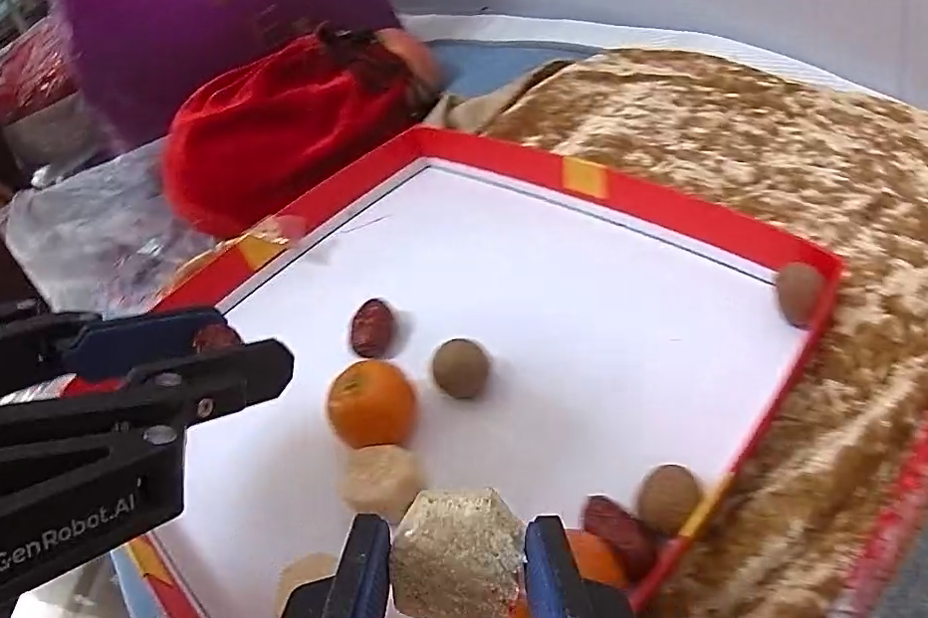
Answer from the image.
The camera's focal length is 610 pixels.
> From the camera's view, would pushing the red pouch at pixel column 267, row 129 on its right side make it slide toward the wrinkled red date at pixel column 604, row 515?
No
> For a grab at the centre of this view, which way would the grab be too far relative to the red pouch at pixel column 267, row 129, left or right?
Right
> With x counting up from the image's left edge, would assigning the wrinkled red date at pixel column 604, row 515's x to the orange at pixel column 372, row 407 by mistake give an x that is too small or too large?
Too large
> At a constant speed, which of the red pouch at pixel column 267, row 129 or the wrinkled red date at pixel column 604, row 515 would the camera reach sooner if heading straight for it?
The wrinkled red date
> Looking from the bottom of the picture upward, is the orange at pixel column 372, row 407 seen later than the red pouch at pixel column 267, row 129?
No
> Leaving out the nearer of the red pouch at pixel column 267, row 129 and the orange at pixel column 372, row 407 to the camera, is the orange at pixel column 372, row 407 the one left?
No
